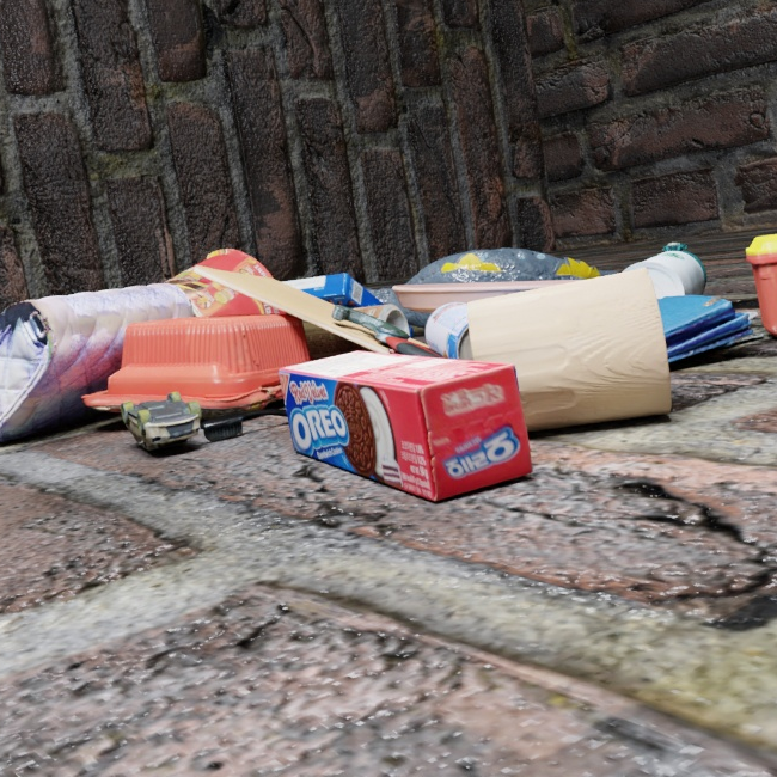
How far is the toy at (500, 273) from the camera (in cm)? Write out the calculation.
Endpoints: (408, 320), (595, 266)
Real size ≈ 23.3 cm
Size in pixels = sqrt((595 - 408)^2 + (320 - 266)^2) = 195 px
Focal length ≈ 1100 px
Distance from the camera = focal length * real size / size in pixels = 1100 * 23.3 / 195 = 131.4 cm
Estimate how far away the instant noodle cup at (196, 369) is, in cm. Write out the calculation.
Endpoints: (83, 399), (302, 325)
Real size ≈ 19.7 cm
Size in pixels = sqrt((302 - 83)^2 + (399 - 325)^2) = 231 px
Distance from the camera = focal length * real size / size in pixels = 1100 * 19.7 / 231 = 93.8 cm
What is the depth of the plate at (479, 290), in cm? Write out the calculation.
Endpoints: (394, 286), (572, 281)
Real size ≈ 17.8 cm
Size in pixels = sqrt((572 - 394)^2 + (286 - 281)^2) = 178 px
Distance from the camera = focal length * real size / size in pixels = 1100 * 17.8 / 178 = 110.0 cm
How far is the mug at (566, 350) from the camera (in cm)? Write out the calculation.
Endpoints: (460, 355), (663, 328)
Real size ≈ 12.0 cm
Size in pixels = sqrt((663 - 460)^2 + (355 - 328)^2) = 205 px
Distance from the camera = focal length * real size / size in pixels = 1100 * 12.0 / 205 = 64.4 cm
